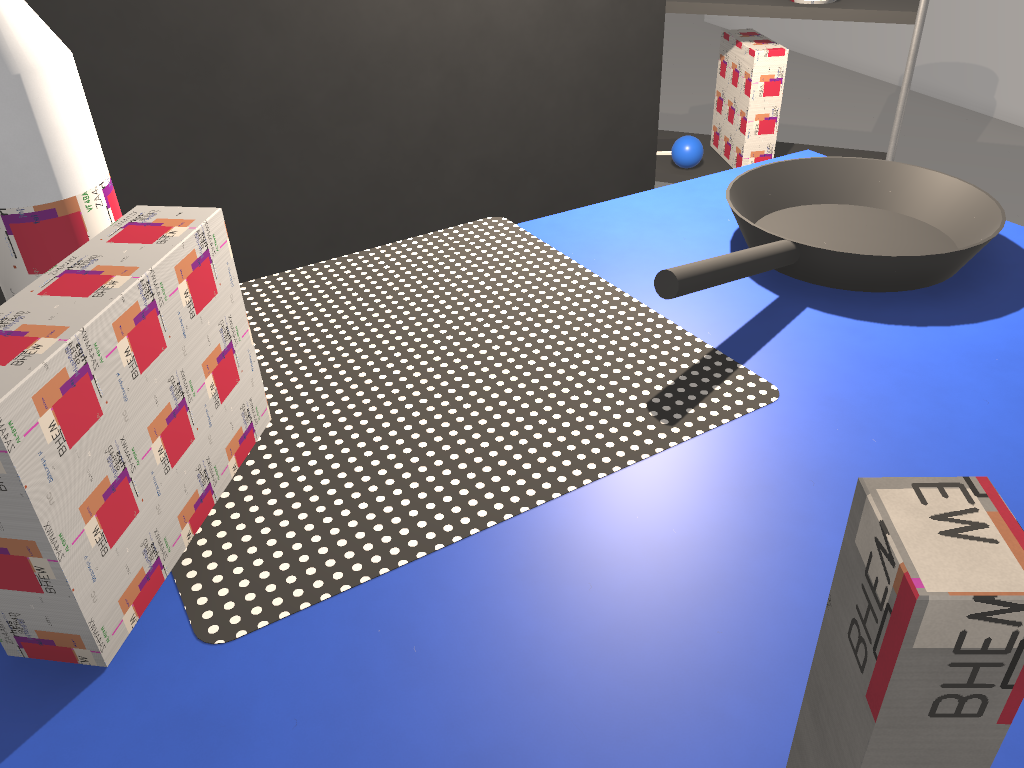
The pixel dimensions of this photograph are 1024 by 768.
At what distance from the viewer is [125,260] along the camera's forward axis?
17.75 inches

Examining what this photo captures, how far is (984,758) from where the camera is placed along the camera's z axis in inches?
9.58

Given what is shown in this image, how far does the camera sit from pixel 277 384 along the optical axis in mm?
635

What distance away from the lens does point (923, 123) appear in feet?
11.651

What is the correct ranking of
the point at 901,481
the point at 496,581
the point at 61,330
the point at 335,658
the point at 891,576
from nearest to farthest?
the point at 891,576 < the point at 901,481 < the point at 61,330 < the point at 335,658 < the point at 496,581

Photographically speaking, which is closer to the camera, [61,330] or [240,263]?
[61,330]

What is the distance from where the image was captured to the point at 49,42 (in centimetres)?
51.5

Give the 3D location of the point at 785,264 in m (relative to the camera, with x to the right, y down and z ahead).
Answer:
(0.228, -0.099, 0.705)

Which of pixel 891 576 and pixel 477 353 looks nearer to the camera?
pixel 891 576

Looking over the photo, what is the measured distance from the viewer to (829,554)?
472mm

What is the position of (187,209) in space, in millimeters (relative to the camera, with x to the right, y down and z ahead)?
(-195, -105, 509)

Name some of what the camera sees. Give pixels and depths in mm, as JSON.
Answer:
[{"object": "box", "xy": [118, 426], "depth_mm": 421}]

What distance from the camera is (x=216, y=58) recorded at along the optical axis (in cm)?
94.3

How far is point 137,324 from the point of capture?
0.432 m

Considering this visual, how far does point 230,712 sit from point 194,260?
245 millimetres

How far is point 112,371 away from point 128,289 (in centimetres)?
4.2

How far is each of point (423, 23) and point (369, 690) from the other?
863 millimetres

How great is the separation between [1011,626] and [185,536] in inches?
16.57
